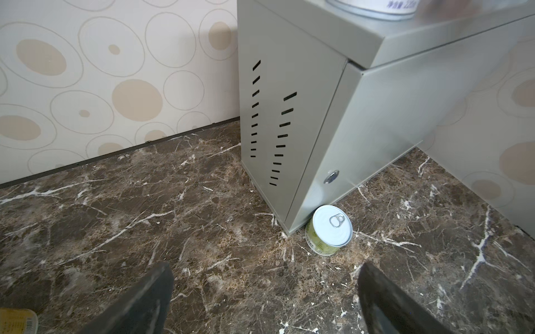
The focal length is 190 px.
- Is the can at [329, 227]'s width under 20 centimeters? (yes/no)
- yes
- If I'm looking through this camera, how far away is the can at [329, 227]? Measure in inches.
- I'd say 13.8 inches.
